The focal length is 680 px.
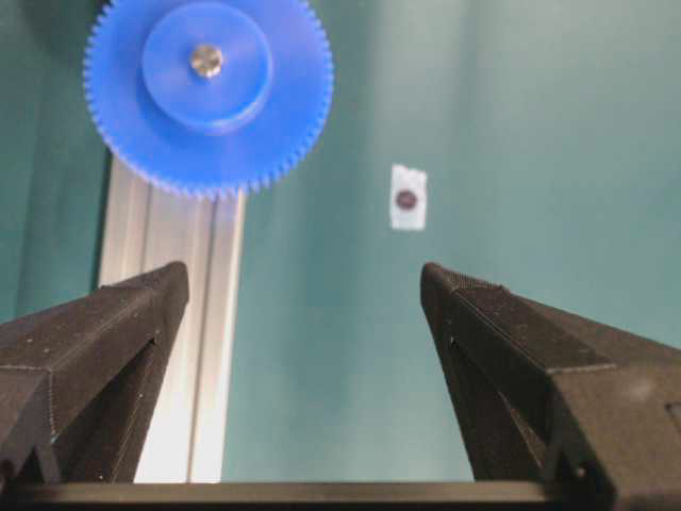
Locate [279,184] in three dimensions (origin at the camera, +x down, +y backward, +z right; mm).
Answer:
(-32, -327, -24)

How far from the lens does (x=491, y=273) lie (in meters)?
0.326

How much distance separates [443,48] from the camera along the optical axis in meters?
0.350

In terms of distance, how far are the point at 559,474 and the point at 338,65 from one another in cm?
28.1

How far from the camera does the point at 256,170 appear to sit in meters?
0.264

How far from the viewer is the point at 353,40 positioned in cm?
34.7

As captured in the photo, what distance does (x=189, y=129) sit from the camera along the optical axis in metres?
0.261

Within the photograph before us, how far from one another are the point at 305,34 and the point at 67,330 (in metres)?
0.182

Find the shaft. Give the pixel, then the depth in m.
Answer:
(204,60), 0.254 m

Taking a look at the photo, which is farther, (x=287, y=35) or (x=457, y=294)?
(x=287, y=35)

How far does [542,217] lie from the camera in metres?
0.334

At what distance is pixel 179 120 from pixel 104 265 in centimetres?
8.9

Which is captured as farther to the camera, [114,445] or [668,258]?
[668,258]

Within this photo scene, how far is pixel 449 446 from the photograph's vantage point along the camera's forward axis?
31.3 centimetres

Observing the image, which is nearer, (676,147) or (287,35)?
(287,35)

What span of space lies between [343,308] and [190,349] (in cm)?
7.2

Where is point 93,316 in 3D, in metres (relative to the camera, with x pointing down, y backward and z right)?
(0.012, -0.121, -0.042)

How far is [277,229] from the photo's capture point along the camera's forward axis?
0.322 metres
